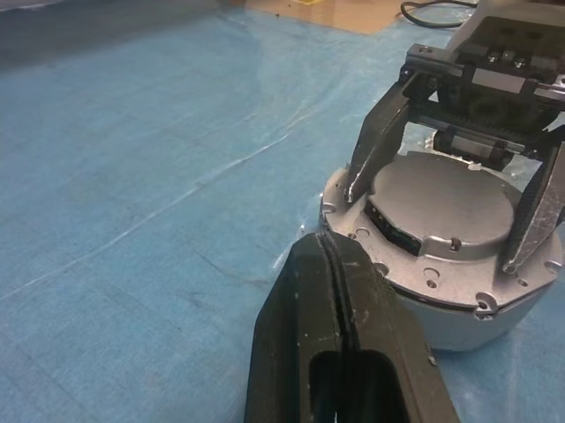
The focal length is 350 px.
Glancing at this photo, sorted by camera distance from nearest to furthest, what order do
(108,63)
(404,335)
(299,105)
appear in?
(404,335) < (299,105) < (108,63)

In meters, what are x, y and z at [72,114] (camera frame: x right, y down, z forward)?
(-0.165, -0.077, 0.267)

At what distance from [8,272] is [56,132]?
0.428 feet

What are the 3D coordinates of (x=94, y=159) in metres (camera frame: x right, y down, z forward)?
(-0.122, -0.034, 0.222)

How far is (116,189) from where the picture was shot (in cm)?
20.1

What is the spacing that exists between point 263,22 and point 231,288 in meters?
0.456

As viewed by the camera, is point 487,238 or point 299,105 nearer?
point 487,238

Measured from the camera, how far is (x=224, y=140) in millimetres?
245

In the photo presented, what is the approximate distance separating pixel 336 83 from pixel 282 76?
5.4 cm

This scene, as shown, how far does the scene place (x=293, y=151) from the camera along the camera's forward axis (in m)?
0.240

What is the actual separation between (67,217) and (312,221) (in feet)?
0.426

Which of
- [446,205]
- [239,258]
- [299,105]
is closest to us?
[446,205]

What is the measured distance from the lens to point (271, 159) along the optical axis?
23.1 cm

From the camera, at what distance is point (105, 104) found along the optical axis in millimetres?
281

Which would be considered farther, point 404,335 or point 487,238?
point 487,238

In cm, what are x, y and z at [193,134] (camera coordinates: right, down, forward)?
(-6.5, -5.7, 25.1)

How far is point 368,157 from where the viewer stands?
14.4cm

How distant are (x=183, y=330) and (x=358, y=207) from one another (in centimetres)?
8.6

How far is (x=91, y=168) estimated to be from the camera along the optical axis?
21.4 cm

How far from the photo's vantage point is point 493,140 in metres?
0.162

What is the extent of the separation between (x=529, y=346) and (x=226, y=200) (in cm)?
15.6

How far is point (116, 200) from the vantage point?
193 millimetres

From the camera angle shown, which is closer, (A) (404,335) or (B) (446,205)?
(A) (404,335)
